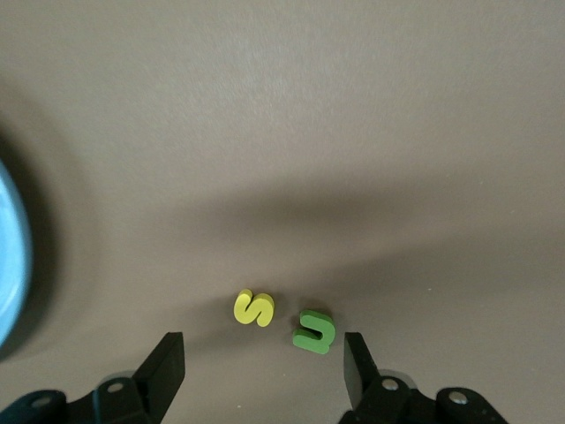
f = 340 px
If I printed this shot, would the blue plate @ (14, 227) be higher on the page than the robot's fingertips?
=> Yes.
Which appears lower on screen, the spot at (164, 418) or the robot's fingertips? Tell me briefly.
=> The spot at (164, 418) is lower in the 2D image.
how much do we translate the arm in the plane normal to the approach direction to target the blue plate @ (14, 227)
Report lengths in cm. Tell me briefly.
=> Adjust 13.4 centimetres to the left and 5.4 centimetres up.
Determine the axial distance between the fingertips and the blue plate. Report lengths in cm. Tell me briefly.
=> Around 2.1 centimetres forward.
